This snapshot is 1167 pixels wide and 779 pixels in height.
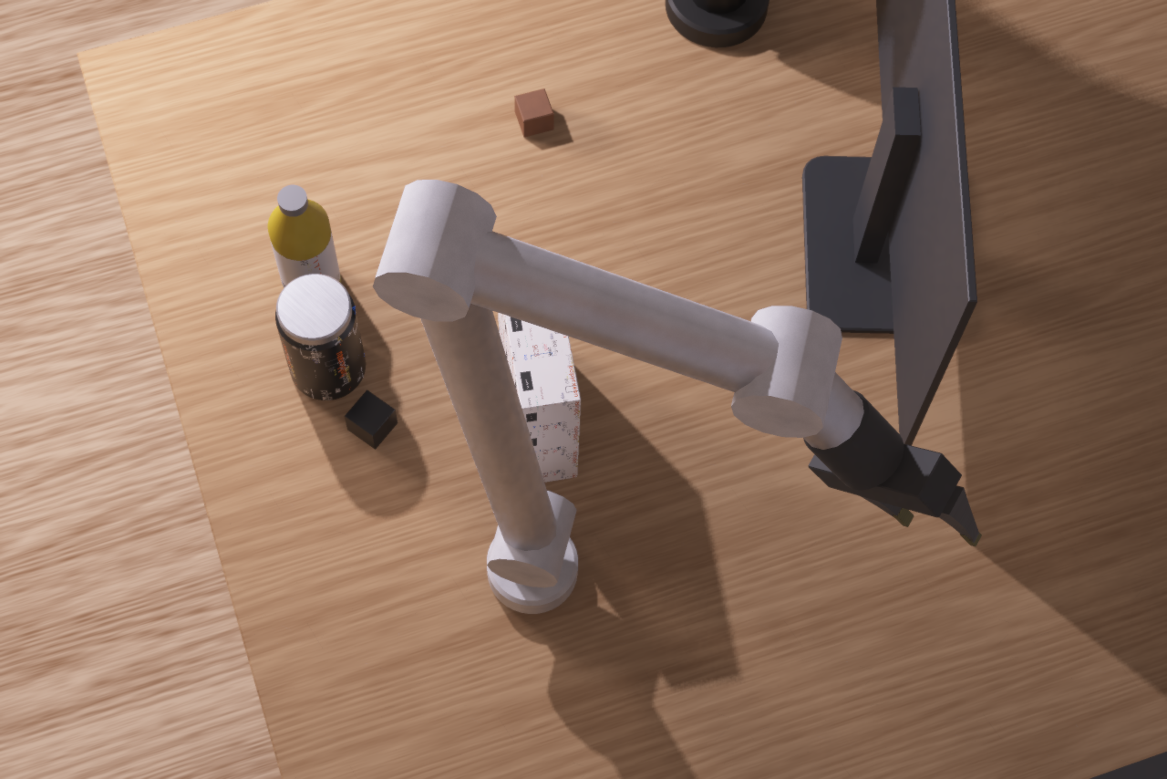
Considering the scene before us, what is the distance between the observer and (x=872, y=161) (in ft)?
6.73

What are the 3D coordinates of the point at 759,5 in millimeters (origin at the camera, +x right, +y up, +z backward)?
(205, 446, -2262)

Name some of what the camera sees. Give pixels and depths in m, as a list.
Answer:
- bottle (301,237): 1.999 m
- cube (534,112): 2.196 m

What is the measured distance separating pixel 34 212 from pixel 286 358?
137.5 cm

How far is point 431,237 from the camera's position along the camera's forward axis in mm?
1369

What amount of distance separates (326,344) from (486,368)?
476 millimetres

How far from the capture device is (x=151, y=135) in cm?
221.6

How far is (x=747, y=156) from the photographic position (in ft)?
7.28

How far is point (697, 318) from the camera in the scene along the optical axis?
1442 mm

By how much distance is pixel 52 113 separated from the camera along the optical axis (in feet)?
10.88

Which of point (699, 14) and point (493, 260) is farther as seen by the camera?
point (699, 14)

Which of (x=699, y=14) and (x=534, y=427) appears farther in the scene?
(x=699, y=14)

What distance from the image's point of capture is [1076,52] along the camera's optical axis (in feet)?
7.50

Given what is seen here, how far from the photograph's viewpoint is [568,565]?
6.495 feet

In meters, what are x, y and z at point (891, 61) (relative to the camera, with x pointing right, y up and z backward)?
(0.333, 0.355, -2.104)

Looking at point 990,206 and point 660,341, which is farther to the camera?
point 990,206

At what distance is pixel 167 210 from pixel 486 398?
2.465ft

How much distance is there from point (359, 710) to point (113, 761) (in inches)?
41.53
